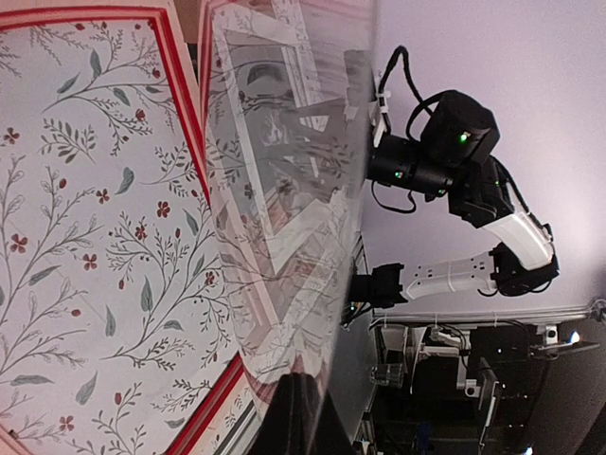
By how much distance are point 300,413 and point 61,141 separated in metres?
0.247

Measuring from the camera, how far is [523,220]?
1.152 ft

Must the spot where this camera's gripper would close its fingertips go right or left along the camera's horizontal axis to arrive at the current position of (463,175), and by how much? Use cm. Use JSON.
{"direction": "right", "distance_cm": 18.3}

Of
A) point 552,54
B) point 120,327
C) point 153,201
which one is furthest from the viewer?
point 552,54

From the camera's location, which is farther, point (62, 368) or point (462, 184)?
point (462, 184)

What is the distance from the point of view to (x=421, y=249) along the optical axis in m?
0.831

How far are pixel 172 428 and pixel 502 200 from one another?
17.24 inches

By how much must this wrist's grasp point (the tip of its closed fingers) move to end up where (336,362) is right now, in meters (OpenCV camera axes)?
(0.081, 0.258, 0.576)

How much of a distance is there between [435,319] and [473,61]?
0.719 metres

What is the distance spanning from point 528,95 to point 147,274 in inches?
31.76

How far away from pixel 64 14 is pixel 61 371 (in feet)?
0.928

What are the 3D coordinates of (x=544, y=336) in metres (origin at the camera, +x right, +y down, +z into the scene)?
(0.727, 0.335, 0.727)

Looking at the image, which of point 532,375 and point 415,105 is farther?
point 532,375

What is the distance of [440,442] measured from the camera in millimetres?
2848

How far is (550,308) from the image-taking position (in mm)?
728

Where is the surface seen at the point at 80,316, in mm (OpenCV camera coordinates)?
(-169, 72, 202)

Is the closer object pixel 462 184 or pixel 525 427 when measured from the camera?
pixel 462 184

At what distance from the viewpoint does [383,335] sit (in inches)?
40.71

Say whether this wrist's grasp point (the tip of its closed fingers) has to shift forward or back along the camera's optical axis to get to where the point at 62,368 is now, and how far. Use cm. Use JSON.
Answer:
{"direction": "forward", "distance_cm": 8.6}

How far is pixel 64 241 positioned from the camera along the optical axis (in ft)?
0.648

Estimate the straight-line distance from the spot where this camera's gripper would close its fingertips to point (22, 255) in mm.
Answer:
207

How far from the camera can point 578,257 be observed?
0.646 m

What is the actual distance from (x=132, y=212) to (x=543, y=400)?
501.8 centimetres

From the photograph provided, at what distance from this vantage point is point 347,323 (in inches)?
29.11

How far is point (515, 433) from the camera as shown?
3.221 m

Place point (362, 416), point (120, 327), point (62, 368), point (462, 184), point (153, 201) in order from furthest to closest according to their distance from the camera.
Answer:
point (362, 416), point (462, 184), point (153, 201), point (120, 327), point (62, 368)

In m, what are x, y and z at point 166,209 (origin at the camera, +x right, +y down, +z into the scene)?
(-0.130, -0.014, 0.295)
